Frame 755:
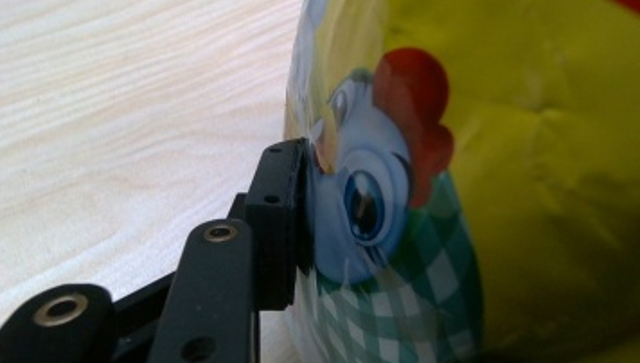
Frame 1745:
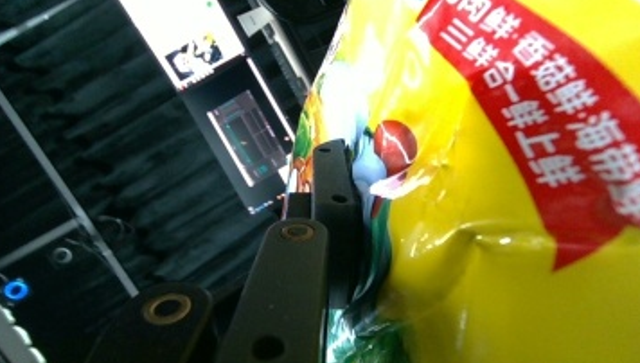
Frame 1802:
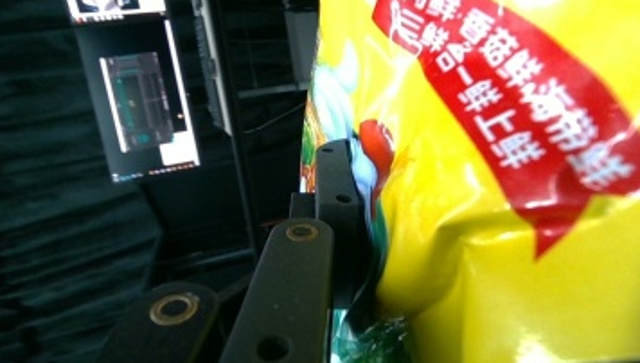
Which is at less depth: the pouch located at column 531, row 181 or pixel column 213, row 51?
pouch located at column 531, row 181
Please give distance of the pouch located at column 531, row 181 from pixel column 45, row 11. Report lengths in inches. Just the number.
87.6
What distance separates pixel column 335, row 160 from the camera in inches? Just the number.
4.5
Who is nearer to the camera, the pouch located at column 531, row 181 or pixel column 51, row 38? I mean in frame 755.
pouch located at column 531, row 181
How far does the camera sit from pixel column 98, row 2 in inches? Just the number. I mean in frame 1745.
77.3
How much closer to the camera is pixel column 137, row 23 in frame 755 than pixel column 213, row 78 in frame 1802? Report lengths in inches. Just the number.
48.7
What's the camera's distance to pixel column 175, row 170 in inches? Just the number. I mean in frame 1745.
81.0
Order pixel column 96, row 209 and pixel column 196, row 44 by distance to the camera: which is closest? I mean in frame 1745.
pixel column 196, row 44
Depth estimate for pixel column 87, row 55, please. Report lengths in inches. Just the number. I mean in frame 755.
7.4
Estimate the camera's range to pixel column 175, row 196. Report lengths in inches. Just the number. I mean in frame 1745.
81.3
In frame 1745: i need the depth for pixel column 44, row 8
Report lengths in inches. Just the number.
77.5
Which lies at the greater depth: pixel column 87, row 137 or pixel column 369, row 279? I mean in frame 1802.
pixel column 87, row 137
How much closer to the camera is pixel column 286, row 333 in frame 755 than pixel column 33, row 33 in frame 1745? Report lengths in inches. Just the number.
72.6
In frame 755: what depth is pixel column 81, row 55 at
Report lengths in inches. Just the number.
7.4
